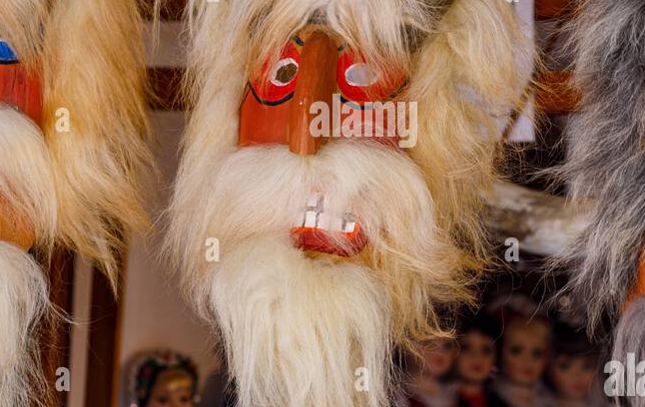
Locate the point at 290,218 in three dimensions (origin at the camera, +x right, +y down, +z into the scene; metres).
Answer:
(-0.04, 0.02, 1.67)

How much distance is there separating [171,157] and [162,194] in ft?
1.69

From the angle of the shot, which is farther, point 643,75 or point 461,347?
point 461,347

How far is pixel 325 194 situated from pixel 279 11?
271mm

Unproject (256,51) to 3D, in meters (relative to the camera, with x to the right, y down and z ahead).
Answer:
(-0.09, -0.21, 1.76)

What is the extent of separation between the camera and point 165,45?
244 centimetres

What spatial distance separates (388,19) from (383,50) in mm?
44

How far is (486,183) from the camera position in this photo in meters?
1.81

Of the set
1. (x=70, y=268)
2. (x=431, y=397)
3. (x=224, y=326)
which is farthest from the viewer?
(x=431, y=397)

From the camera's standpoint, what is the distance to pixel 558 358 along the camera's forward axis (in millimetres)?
3638

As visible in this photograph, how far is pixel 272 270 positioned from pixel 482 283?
0.42 m

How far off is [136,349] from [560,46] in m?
2.10

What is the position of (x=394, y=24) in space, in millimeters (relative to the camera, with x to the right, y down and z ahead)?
(99, -245, 1699)

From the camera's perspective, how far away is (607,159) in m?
1.72

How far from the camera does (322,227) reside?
1.67 metres

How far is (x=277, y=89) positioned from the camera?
1730 millimetres

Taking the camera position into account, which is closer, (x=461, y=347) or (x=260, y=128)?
(x=260, y=128)

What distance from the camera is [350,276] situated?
1661 mm

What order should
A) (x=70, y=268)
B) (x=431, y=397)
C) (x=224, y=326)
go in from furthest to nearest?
(x=431, y=397)
(x=70, y=268)
(x=224, y=326)

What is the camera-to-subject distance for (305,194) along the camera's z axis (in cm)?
167

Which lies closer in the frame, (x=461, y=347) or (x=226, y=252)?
(x=226, y=252)

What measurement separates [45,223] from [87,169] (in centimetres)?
10

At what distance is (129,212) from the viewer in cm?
185
